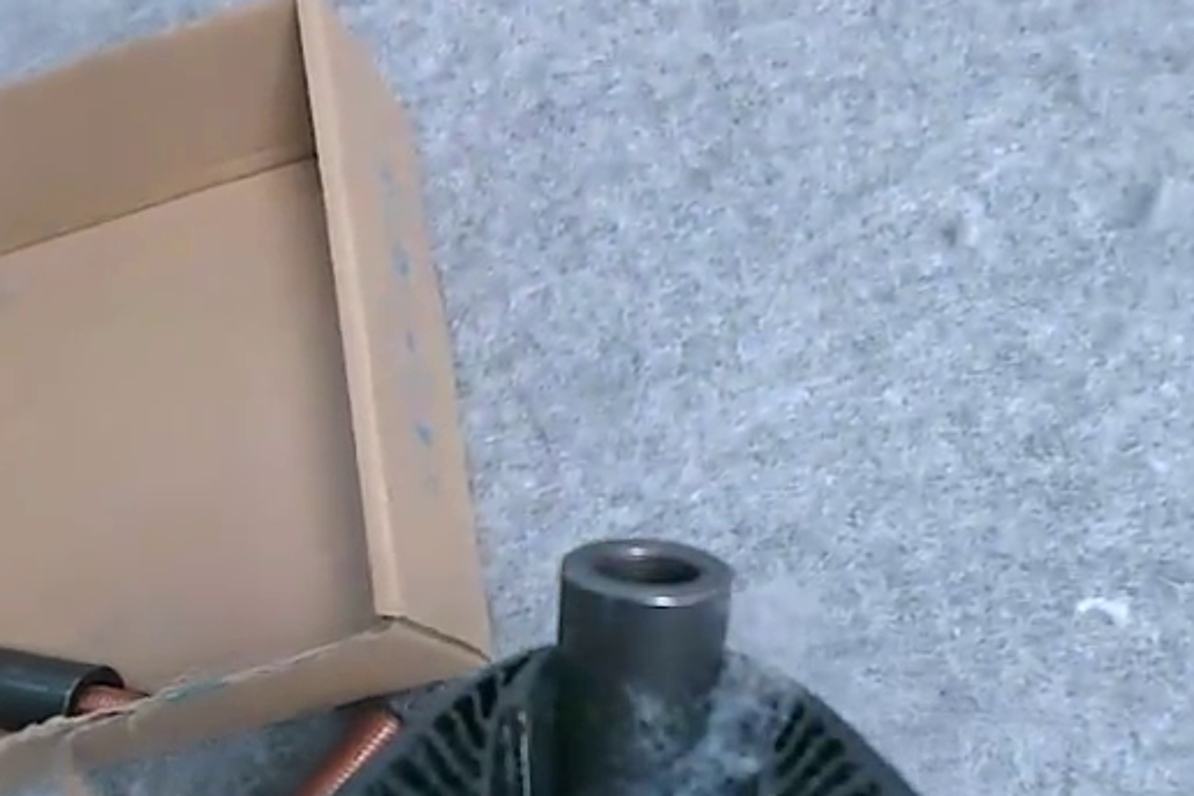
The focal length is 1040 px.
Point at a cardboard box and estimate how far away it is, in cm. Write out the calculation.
Position in the image: (195, 461)
Opposite edges: (114, 50), (210, 735)
Span in pixels = √((210 - 114)² + (735 - 50)²) = 692 px
True span ≈ 16.0 cm
Distance = focal length · true span / span in pixels = 1040 · 16.0 / 692 = 24.0 cm
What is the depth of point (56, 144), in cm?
26.4
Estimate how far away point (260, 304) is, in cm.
27.4
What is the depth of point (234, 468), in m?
0.26
